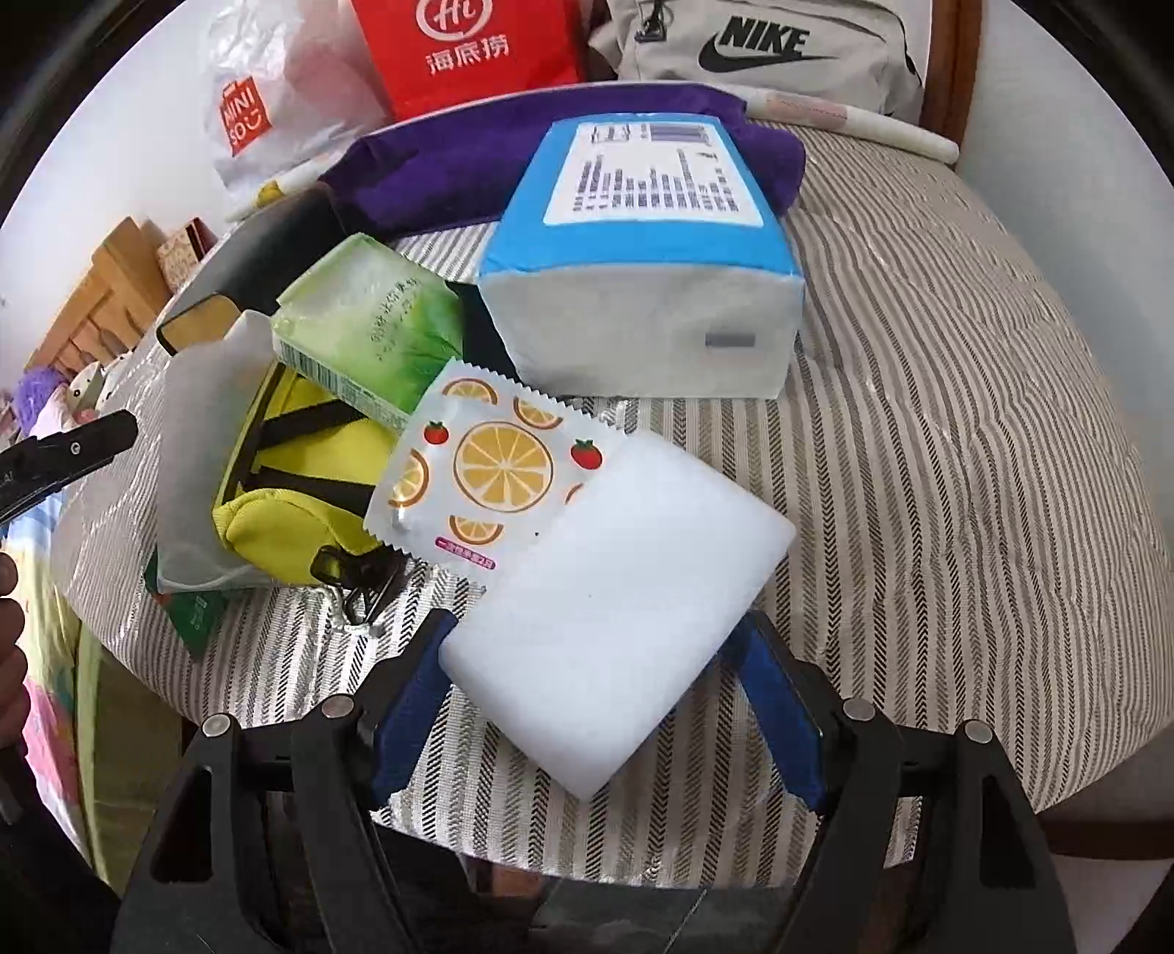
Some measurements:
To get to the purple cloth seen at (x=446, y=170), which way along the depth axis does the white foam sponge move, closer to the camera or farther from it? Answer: Farther.
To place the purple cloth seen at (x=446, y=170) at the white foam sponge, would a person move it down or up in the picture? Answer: Down.
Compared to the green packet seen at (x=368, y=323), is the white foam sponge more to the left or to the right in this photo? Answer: Right.
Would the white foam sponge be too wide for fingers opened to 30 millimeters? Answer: Yes.
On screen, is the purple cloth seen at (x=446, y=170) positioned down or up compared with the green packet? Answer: Up.
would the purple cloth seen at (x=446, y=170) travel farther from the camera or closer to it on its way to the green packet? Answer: Closer.
